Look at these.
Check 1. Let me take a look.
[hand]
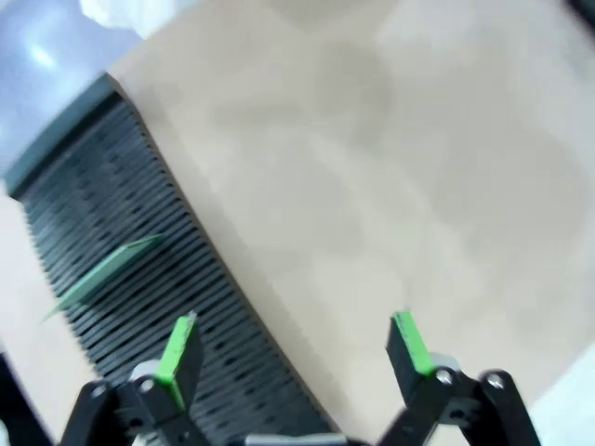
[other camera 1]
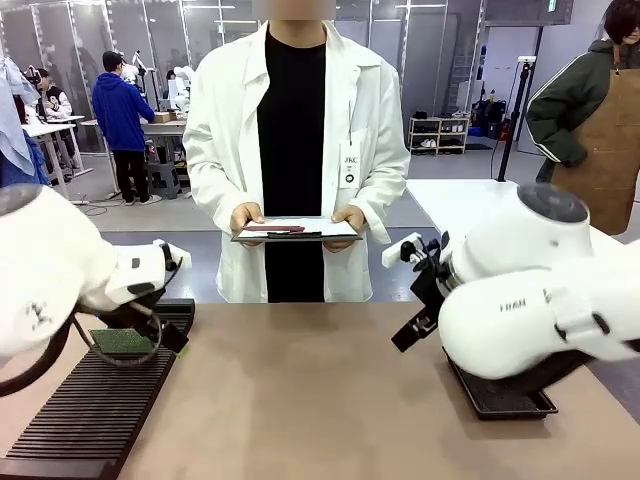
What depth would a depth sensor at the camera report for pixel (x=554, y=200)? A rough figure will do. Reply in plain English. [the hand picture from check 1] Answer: Maybe 282 mm.
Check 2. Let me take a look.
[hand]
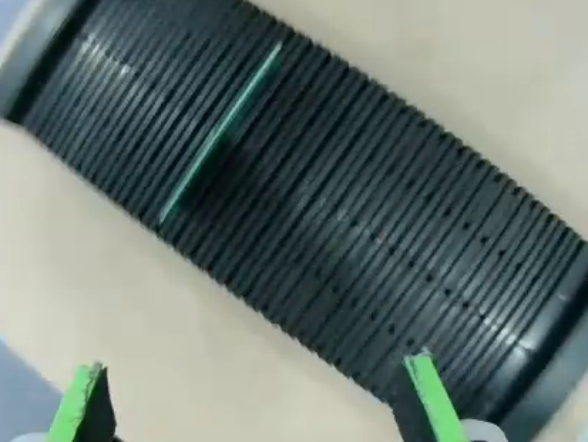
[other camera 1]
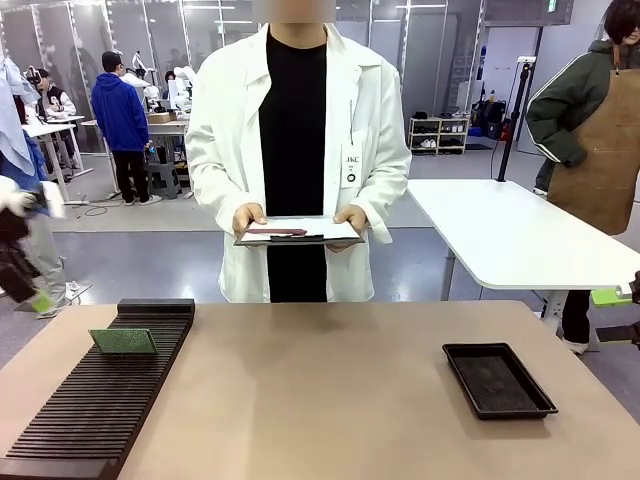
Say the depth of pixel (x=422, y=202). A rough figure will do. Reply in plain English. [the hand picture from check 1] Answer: Depth: 292 mm.
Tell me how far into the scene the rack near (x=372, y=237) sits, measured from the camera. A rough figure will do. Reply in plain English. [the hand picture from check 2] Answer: Somewhere near 346 mm.
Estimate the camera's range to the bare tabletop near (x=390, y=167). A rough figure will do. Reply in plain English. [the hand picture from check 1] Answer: It's 296 mm away.
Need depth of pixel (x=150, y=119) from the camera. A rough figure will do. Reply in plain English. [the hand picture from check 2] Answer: That's 357 mm.
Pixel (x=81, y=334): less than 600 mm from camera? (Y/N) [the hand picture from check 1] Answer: Y
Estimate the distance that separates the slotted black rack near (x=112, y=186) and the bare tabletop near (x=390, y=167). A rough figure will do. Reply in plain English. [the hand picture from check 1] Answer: Just about 263 mm.
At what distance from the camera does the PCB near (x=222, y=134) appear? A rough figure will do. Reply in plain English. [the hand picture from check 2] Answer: It's about 349 mm away.
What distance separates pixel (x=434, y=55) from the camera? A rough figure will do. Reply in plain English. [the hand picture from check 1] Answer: Around 304 mm.
